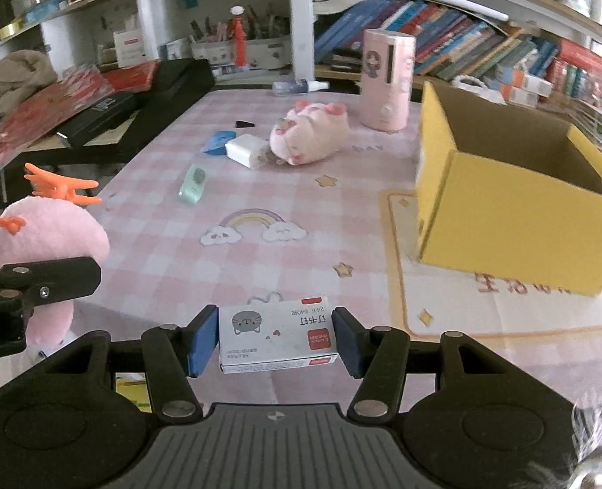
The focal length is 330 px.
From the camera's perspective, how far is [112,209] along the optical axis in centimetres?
36.1

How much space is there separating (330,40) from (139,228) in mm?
626

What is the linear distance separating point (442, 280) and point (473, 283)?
35 mm

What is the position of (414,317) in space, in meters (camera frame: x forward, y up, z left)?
(0.261, -0.062, -0.097)

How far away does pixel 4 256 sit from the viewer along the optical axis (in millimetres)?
100

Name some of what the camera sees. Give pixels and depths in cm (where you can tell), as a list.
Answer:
- pale pink plush pig [308,133]: 38.8 cm
- white blocky charger [247,150]: 41.0 cm
- mint-green plastic gadget [192,182]: 36.3 cm
- small white cardboard staple box [277,335]: 13.2 cm
- clear bottle [299,86]
- pink-and-white checked tablecloth [181,260]: 30.2 cm

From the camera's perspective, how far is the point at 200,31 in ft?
2.544

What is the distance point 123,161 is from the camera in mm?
502

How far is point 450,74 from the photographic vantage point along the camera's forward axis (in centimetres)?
67.0

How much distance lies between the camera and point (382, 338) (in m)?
0.097

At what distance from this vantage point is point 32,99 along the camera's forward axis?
2.037ft

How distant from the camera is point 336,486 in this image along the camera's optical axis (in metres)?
0.039

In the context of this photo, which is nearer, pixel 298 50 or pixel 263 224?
pixel 263 224

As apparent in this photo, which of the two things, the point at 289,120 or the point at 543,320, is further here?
the point at 289,120

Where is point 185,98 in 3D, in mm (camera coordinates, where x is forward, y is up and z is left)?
(601, 304, 235)

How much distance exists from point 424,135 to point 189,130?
0.387 metres

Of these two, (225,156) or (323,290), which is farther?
(225,156)

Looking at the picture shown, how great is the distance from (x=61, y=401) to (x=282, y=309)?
10.1cm
